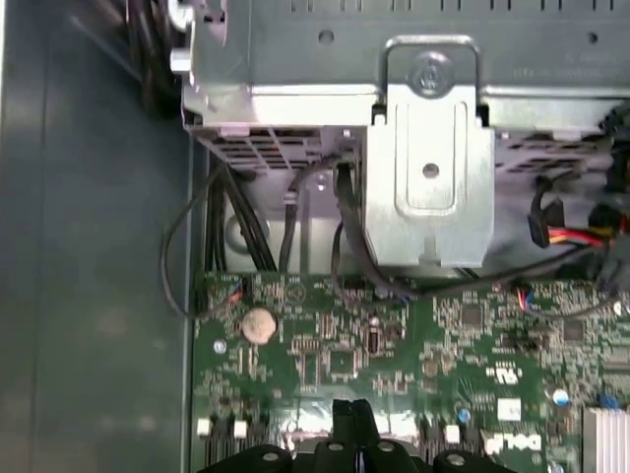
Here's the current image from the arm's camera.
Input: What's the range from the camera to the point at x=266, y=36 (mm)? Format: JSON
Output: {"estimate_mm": 150}
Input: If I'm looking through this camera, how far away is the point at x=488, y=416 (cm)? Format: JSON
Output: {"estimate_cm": 22.2}
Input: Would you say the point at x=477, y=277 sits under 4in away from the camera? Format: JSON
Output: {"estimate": false}
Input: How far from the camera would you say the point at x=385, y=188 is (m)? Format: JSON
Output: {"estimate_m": 0.147}
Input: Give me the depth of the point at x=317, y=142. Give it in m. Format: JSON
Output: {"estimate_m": 0.178}
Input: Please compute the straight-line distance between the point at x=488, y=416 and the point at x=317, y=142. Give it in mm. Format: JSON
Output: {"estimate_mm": 182}
